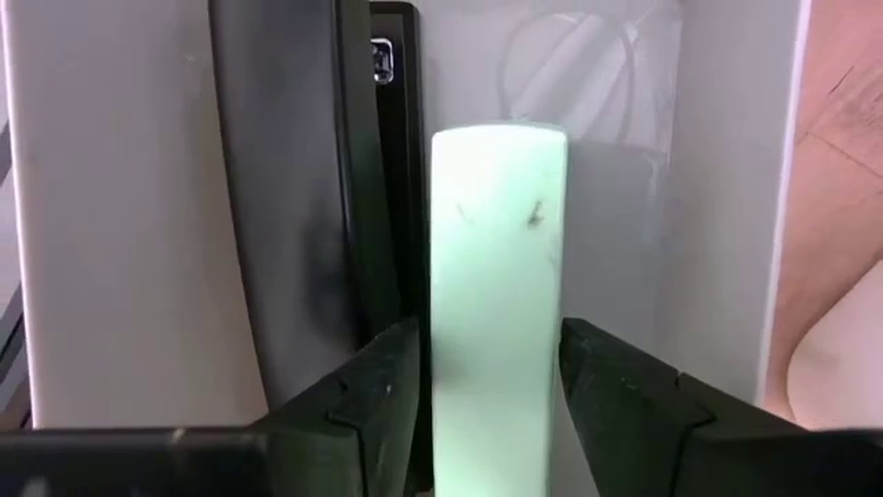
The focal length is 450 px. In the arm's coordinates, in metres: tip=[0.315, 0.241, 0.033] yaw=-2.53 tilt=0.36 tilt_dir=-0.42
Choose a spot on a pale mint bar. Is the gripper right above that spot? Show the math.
Pale mint bar: at (497, 304)
Spot straight below the gripper: (486, 331)
Gap right in the image ≈ 0.004 m
Gap up in the image ≈ 0.009 m
Image right, in the arm's axes = (cos(yaw), sin(yaw)) = (cos(-2.53), sin(-2.53)) = (-0.819, -0.574)
Image up, in the arm's axes = (-sin(yaw), cos(yaw)) = (0.574, -0.819)
Move = gap right × image right + gap up × image up = 0.004 × (-0.819, -0.574) + 0.009 × (0.574, -0.819) = (0.002, -0.010) m
Goal = tip + move = (0.315, 0.241) + (0.002, -0.010) = (0.317, 0.231) m
Length of the move = √(0.002² + (-0.010)²) = 0.010 m
Lined up (within 0.02 m)? 0.010 < 0.02, so yes
